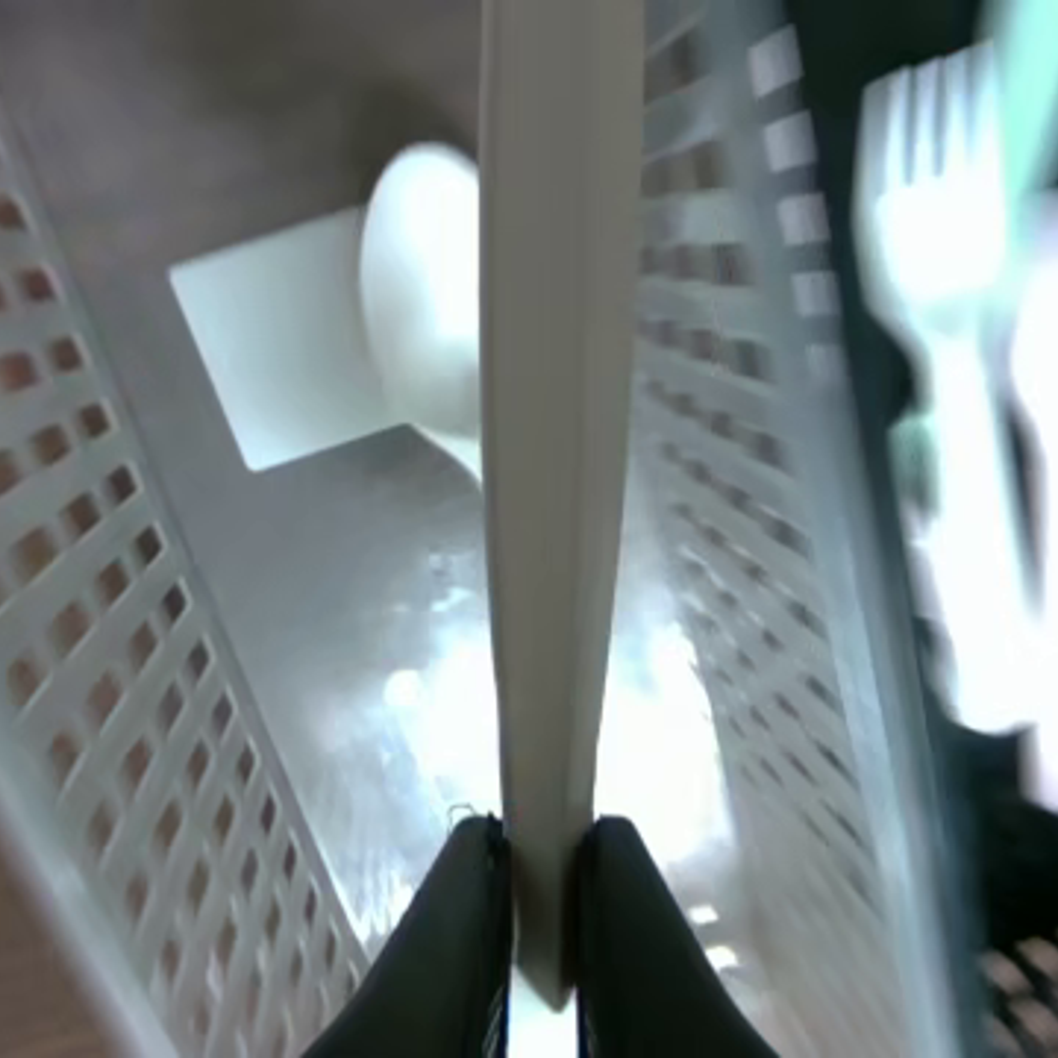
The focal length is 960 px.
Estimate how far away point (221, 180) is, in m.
0.187
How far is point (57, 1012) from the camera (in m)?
0.241
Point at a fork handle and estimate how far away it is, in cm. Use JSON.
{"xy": [977, 501], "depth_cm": 22.5}
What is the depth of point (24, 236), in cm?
17.8
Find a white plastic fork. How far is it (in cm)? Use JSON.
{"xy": [930, 180], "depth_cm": 19.9}
